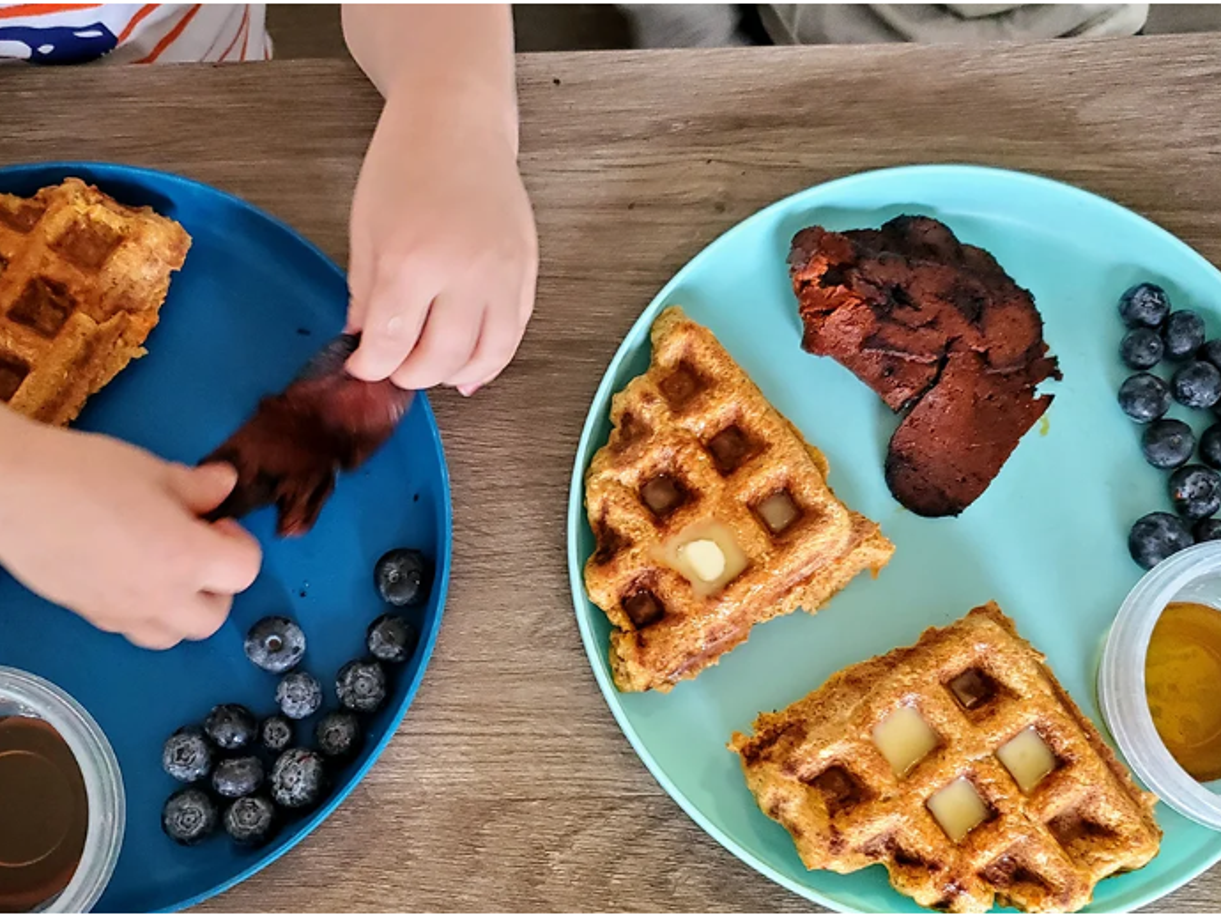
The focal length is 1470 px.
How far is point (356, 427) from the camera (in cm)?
35.7
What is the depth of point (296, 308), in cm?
41.6
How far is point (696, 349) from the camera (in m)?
0.403
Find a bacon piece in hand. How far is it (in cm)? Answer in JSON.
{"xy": [308, 439], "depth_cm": 35.4}
